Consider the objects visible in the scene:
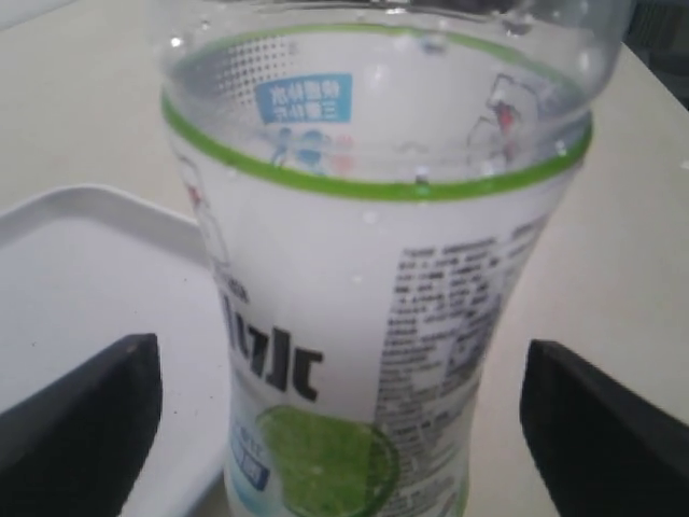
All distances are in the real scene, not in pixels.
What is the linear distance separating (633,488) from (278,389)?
5.9 cm

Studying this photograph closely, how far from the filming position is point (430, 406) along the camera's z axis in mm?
99

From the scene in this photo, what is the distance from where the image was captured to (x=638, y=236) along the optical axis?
0.980 feet

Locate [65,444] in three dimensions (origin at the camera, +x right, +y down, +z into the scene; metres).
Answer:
(-0.039, 0.030, 0.076)

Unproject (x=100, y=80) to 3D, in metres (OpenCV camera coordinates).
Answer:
(-0.214, -0.137, 0.473)

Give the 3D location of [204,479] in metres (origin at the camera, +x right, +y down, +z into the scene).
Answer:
(-0.045, 0.081, 0.176)

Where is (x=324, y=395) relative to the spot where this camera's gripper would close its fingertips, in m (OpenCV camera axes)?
(-0.005, -0.003, -0.025)

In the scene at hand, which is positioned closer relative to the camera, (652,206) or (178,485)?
(178,485)

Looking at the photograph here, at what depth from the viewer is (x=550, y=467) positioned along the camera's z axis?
0.101 metres

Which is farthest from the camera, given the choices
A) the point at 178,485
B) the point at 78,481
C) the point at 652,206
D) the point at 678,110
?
the point at 678,110

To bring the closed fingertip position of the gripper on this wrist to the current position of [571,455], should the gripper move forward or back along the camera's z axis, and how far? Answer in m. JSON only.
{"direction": "back", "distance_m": 0.026}

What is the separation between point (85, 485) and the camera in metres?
0.083

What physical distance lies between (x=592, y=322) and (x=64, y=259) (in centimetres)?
25.5

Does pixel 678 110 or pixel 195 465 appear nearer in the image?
pixel 195 465

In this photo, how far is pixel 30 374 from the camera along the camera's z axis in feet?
0.684

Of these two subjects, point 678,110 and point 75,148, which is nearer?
point 75,148

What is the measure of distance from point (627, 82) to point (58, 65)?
0.538 m

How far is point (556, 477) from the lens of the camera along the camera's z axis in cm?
9.9

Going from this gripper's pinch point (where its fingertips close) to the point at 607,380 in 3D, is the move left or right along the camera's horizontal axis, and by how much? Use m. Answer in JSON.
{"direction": "right", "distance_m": 0.046}

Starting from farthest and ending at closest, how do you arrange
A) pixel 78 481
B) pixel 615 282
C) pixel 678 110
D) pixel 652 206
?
1. pixel 678 110
2. pixel 652 206
3. pixel 615 282
4. pixel 78 481

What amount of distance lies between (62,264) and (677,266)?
1.021ft

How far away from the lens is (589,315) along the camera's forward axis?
0.246 m

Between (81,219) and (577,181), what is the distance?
304 mm

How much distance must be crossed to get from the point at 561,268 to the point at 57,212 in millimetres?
275

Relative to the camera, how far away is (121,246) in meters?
0.276

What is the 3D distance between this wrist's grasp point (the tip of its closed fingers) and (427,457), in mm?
23

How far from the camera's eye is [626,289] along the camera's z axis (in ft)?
0.857
